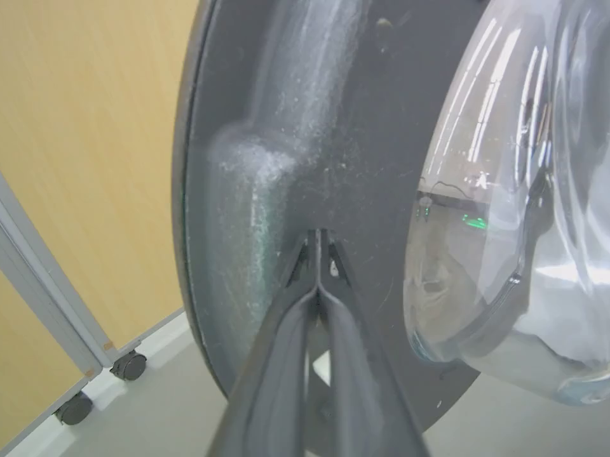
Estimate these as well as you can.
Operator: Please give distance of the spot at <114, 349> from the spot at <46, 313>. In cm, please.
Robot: about 16.0 cm
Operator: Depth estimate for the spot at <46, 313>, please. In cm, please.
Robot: about 56.7 cm
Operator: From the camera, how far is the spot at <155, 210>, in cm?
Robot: about 65.4 cm
